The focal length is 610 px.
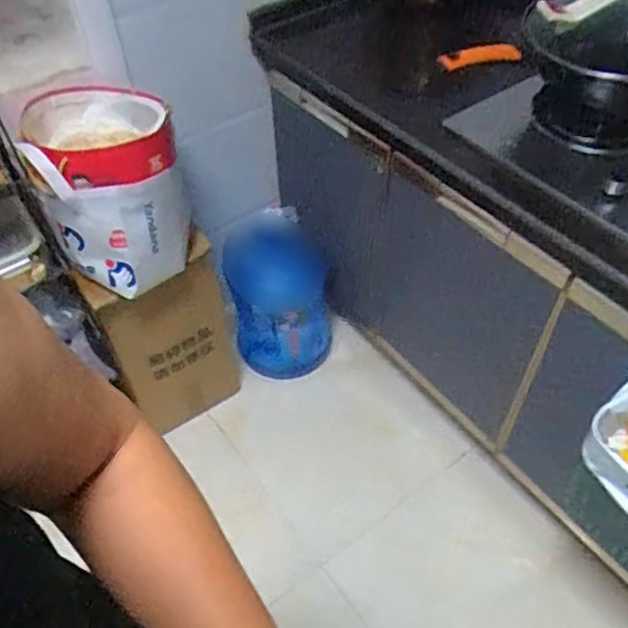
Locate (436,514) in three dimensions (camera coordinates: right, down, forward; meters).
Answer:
(0.269, 0.441, 1.358)

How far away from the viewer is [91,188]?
917 mm

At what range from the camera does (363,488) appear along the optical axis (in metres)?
1.44

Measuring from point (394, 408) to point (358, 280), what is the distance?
1.138 feet

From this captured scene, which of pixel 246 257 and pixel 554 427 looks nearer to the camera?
pixel 554 427

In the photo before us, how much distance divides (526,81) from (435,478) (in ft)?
2.78

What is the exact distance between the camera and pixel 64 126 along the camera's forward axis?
1087 mm

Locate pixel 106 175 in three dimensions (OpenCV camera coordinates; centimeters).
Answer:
(-32.5, -21.6, 95.3)

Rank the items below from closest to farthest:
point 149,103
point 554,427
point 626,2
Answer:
point 626,2 → point 149,103 → point 554,427

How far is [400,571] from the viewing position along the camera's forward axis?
1316 mm

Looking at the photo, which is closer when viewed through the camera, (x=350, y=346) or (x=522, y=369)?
(x=522, y=369)

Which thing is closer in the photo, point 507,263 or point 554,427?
point 507,263

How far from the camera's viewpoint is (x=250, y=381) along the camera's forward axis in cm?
161.0

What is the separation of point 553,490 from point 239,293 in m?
0.78

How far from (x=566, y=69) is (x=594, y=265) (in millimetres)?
273

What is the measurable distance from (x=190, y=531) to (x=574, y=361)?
32.21 inches

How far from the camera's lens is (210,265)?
120.2cm

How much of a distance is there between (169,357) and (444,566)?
731 millimetres

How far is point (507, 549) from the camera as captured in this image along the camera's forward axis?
1.27 m

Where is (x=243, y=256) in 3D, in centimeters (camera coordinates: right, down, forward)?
(-15.9, -12.8, 137.8)

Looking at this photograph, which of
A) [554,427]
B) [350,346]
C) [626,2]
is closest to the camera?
[626,2]

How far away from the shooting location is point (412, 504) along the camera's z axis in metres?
1.38

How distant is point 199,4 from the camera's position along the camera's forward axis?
1036 mm
